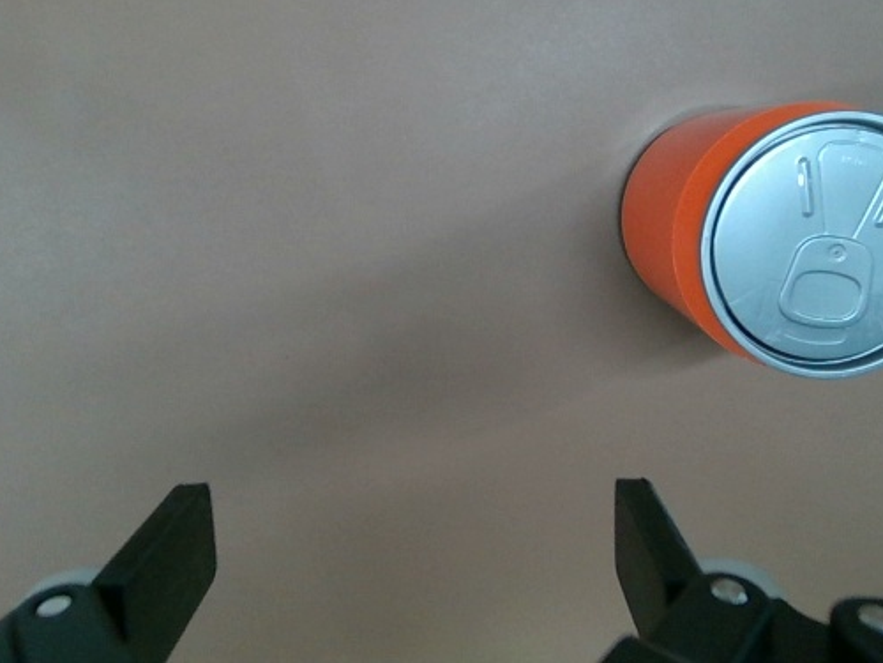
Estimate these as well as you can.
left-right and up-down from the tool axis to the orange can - Right: 22.1 cm, up: 3.8 cm.
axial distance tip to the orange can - 25.4 cm.
